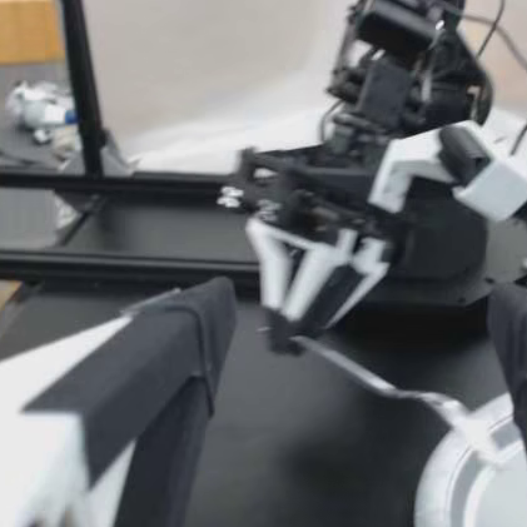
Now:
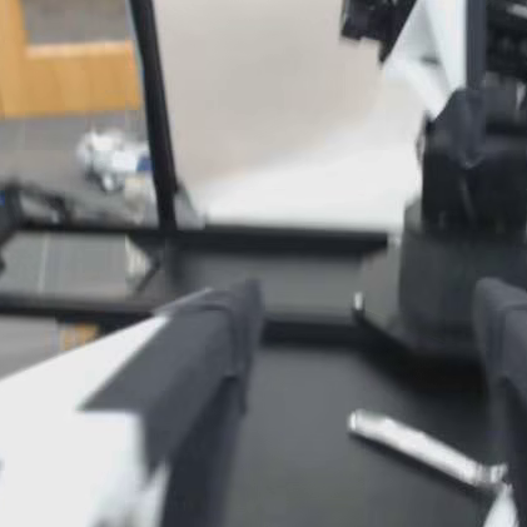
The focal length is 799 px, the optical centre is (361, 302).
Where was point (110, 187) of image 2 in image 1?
[42, 139]
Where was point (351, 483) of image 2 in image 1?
[285, 439]
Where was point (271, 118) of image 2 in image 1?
[203, 64]
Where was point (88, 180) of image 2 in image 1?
[18, 133]
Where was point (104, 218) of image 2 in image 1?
[25, 166]
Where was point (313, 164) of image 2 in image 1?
[249, 114]
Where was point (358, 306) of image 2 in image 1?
hidden
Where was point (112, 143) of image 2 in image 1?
[43, 96]
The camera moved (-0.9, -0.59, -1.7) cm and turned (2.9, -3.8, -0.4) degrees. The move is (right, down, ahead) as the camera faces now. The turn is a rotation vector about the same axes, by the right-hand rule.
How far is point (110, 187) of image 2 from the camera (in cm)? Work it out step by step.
Match in image 1: (42, 139)
Lens distortion: small
Corrected for the turn = (42, 139) rotated by (-2.9, 3.8, 0.4) degrees = (105, 182)
Parallax in x = 105 - 110 = -5 px, too small to triangulate
Depth ~ 279.9 cm
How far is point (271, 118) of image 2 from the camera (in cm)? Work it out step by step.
Match in image 1: (203, 64)
Lens distortion: small
Corrected for the turn = (203, 64) rotated by (-2.9, 3.8, 0.4) degrees = (261, 109)
Parallax in x = 261 - 271 = -10 px
Pixels from centre = 261 - 361 = -100 px
Depth = (focal length * move right - pixels from centre * move ahead) / parallax = (799 * (-0.9) - (-100) * (-1.7)) / (-10) = (-719.1 - 170) / (-10) = -889.1 / (-10) = 88.9 cm
